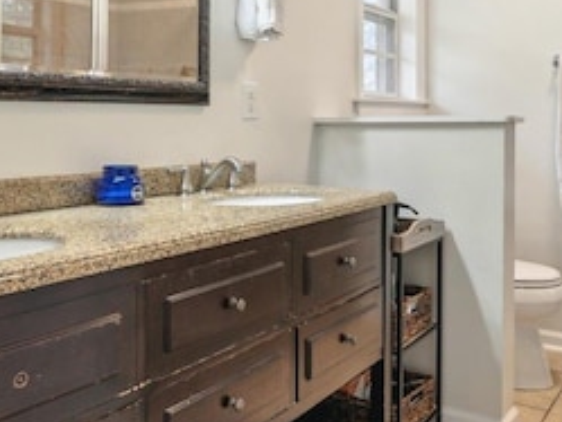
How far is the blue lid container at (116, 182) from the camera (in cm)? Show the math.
Edges: (95, 187), (143, 186)
Physical size ≈ 12.3 cm
Size in pixels = √((143 − 95)² + (187 − 186)²) = 48 px
Focal length ≈ 670 px
Depth = focal length × physical size / size in pixels = 670 × 12.3 / 48 = 171.7 cm
